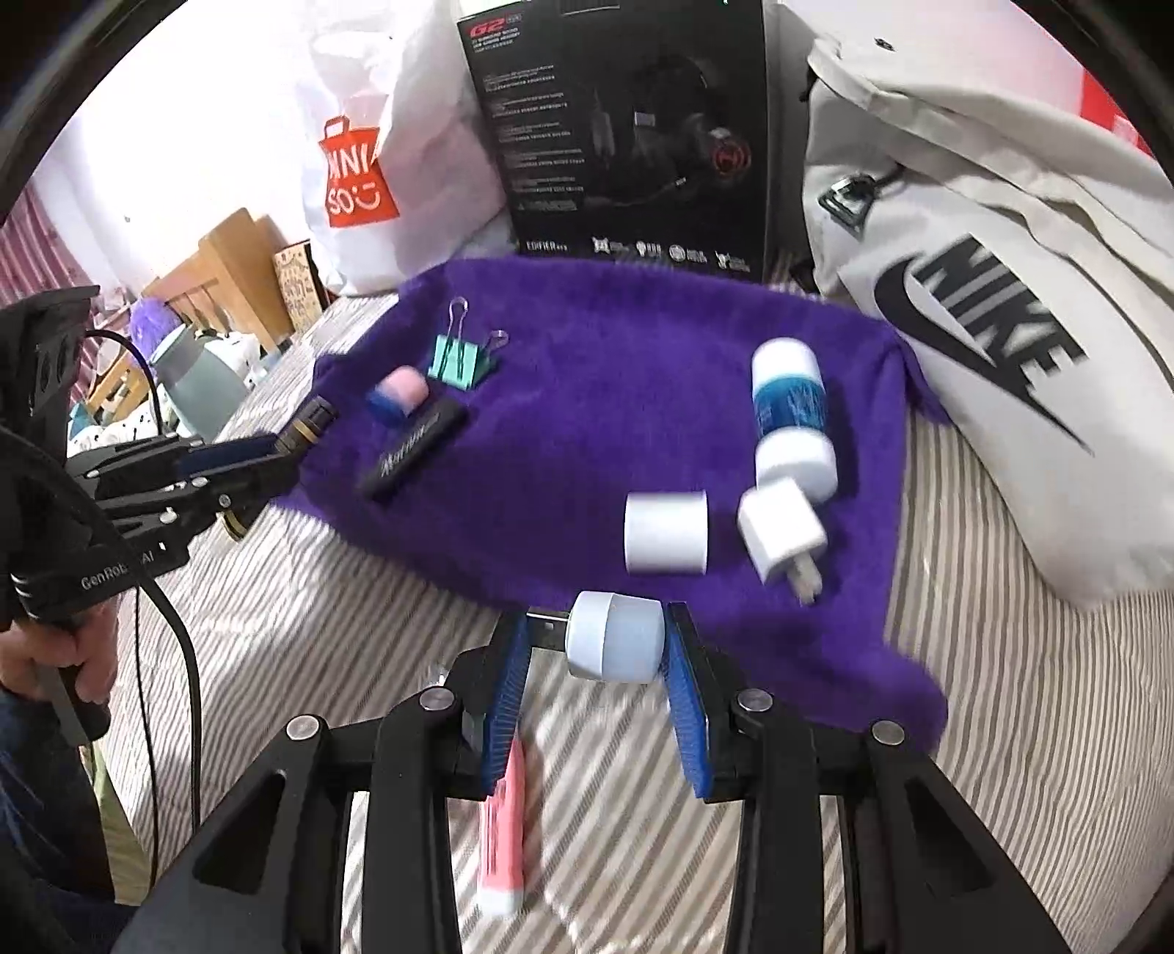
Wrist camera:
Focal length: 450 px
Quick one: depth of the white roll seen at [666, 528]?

Roughly 6.5 in.

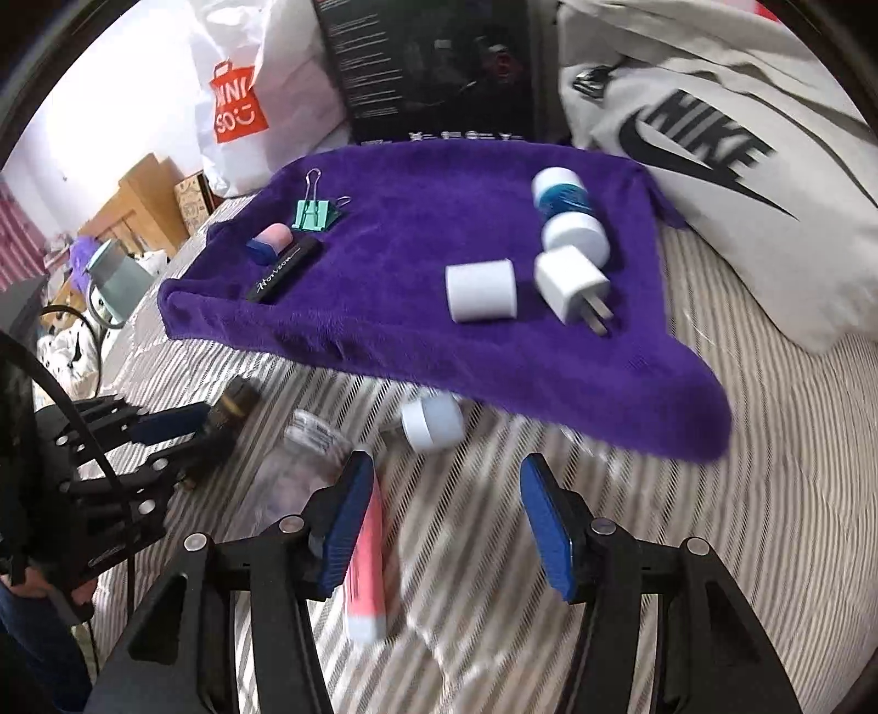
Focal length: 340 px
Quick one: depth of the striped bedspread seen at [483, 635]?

Roughly 4.0 in.

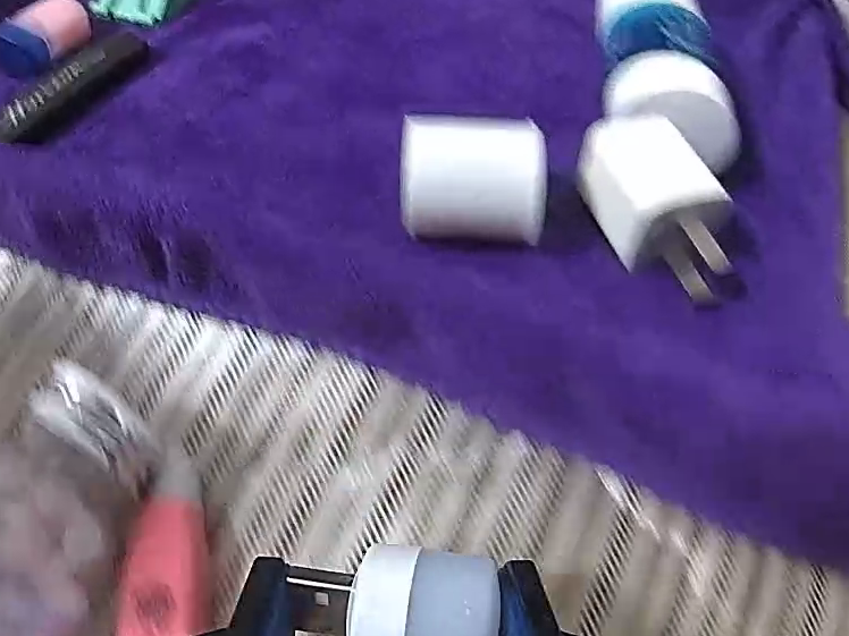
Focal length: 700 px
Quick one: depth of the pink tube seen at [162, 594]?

Roughly 4.9 in.

